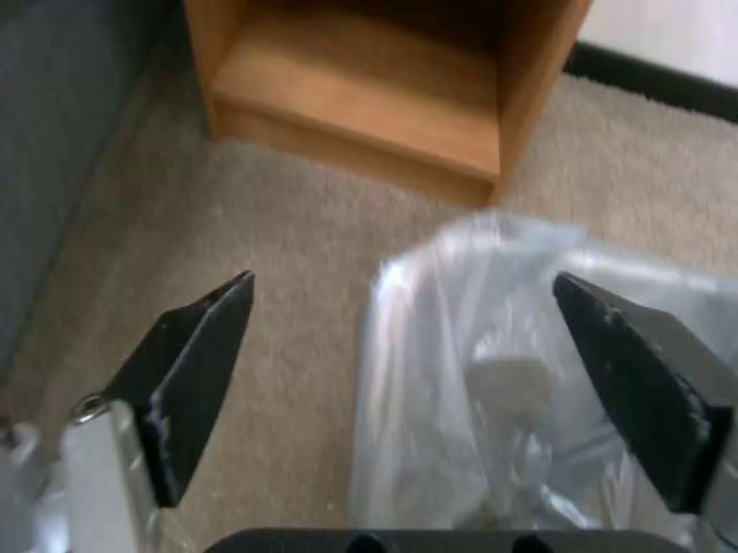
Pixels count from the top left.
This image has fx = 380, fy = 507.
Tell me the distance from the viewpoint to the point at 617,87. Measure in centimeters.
72.2 centimeters
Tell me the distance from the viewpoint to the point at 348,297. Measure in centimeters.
45.2 centimeters
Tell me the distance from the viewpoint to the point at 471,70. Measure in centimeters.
54.7 centimeters
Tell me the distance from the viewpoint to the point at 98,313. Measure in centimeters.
40.2 centimeters
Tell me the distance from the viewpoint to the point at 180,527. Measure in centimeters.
34.3 centimeters
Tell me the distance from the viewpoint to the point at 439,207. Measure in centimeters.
51.8 centimeters
